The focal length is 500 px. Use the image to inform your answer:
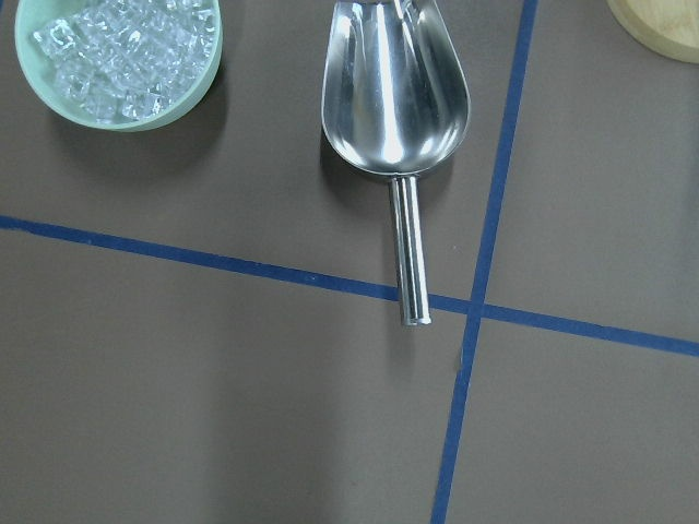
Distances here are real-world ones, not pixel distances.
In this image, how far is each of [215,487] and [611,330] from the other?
11.95 inches

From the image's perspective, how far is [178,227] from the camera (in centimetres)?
37.3

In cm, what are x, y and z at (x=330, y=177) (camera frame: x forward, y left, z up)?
(37.0, 1.5, 6.1)

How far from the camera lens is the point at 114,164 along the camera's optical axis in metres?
0.376

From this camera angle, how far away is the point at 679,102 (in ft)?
1.190

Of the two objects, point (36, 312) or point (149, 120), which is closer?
point (149, 120)

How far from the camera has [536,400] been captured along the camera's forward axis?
14.06 inches

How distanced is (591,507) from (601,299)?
0.477 feet

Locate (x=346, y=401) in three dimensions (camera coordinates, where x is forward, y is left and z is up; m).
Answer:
(0.362, 0.003, -0.101)

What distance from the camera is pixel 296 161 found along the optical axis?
371 mm

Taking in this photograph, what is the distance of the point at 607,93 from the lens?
365 millimetres

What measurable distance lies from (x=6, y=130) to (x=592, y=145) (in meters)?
0.436

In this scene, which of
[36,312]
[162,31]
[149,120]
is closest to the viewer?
[149,120]

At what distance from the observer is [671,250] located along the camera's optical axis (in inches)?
14.11

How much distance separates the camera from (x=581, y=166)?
1.192ft

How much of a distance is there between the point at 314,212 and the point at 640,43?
26.8cm

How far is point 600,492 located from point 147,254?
14.37 inches

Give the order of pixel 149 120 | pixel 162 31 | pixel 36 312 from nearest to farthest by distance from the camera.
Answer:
1. pixel 149 120
2. pixel 162 31
3. pixel 36 312

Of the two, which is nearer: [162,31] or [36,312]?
[162,31]

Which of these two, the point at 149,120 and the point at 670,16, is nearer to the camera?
the point at 149,120

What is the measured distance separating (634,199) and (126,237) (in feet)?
1.214

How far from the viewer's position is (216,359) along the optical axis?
36.7cm

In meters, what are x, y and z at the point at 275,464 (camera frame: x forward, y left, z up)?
(0.362, 0.054, -0.147)
